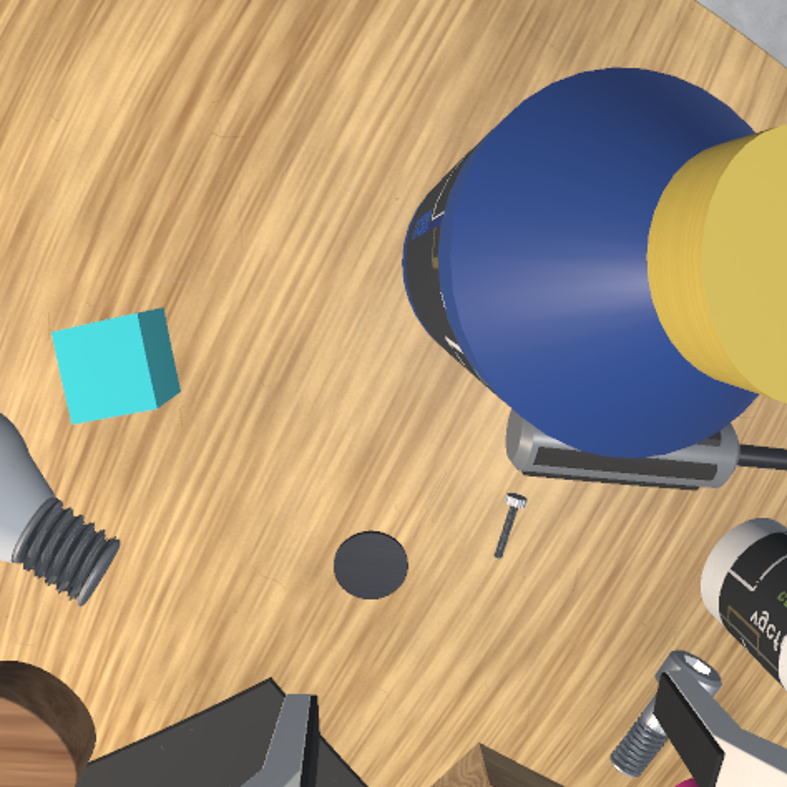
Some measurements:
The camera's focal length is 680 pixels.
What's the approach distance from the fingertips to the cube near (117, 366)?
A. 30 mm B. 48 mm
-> B
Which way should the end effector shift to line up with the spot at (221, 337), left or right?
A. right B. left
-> B
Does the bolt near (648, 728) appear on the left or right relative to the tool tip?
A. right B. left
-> A
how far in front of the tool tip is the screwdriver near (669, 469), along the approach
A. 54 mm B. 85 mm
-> A
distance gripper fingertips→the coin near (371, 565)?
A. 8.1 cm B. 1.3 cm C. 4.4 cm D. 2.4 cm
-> A
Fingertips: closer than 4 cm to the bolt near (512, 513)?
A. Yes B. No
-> B
